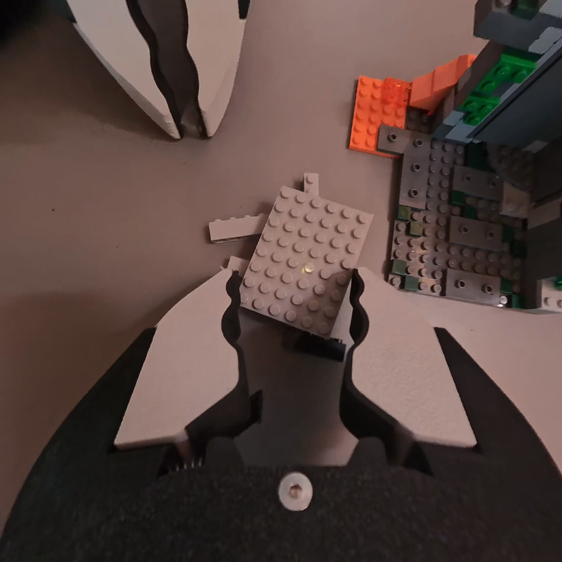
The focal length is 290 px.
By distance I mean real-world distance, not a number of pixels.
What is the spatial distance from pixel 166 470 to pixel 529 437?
7.7cm

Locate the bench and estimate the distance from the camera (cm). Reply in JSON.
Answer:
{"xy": [64, 207], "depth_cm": 15.9}

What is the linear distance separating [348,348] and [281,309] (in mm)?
47

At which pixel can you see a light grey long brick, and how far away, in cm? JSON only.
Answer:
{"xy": [235, 229], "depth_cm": 15.3}

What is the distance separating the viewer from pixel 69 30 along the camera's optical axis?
0.176 meters

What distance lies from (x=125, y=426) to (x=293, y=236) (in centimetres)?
10.2

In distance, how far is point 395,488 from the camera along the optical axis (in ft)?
0.156

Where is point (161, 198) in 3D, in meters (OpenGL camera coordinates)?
(-0.065, 0.045, -0.163)

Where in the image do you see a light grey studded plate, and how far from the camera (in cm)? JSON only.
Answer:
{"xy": [305, 259], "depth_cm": 13.8}

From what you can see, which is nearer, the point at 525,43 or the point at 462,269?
the point at 525,43

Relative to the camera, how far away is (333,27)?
0.188 meters

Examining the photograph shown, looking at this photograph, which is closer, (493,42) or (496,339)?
(493,42)

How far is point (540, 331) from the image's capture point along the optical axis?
16.0cm

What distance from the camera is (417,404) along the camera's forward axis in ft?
0.215

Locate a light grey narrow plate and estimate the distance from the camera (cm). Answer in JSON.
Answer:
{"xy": [311, 183], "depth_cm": 15.8}

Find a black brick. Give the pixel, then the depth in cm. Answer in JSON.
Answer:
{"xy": [318, 347], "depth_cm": 14.8}

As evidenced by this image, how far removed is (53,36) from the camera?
6.89 inches

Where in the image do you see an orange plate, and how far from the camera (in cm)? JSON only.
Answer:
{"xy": [371, 114], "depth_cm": 17.3}

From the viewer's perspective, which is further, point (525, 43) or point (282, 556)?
point (525, 43)

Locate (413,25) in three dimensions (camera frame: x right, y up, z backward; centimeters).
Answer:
(8.9, 17.0, -19.2)

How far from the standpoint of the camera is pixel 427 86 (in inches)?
6.57

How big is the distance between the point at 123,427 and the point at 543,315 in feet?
0.706

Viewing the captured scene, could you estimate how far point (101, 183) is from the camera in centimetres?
16.2
